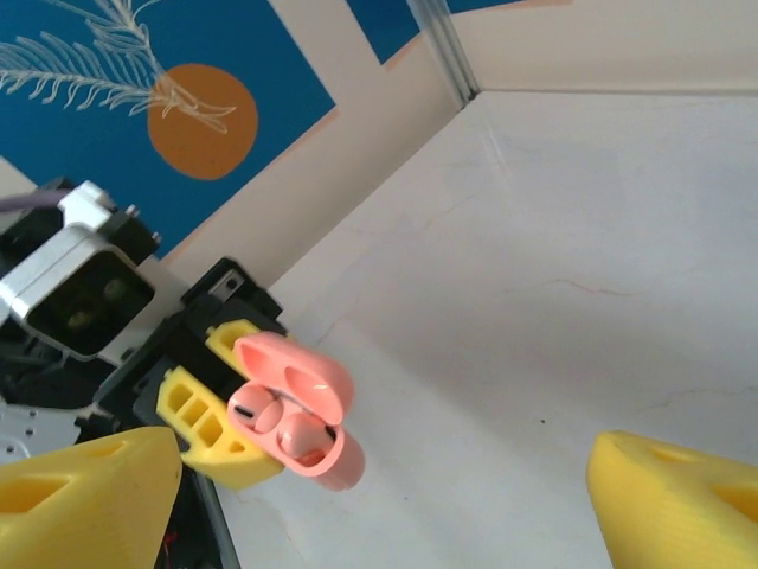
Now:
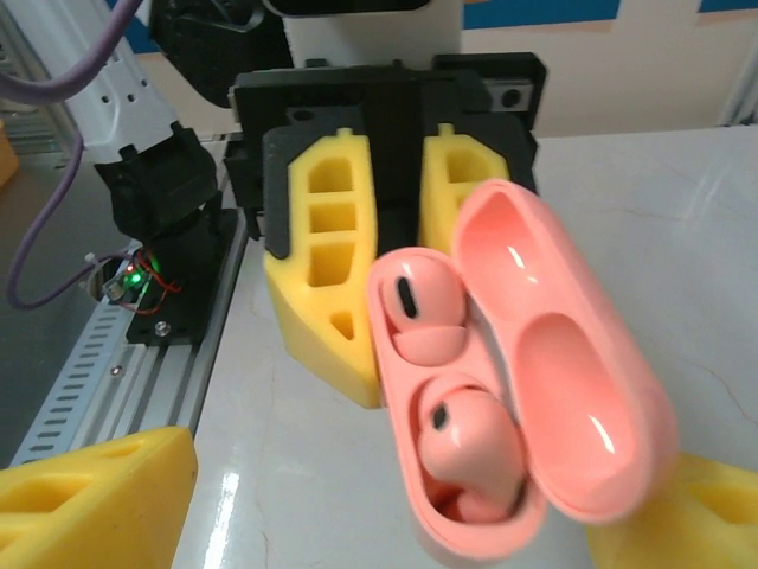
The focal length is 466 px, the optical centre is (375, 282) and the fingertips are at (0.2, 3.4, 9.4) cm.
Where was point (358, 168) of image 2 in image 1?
[187, 382]
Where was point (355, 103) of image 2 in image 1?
[162, 354]
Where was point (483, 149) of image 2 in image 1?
[234, 323]
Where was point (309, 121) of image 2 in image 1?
[148, 383]
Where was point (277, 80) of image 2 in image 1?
[115, 381]
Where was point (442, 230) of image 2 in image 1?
[243, 373]
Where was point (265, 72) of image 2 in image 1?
[106, 382]
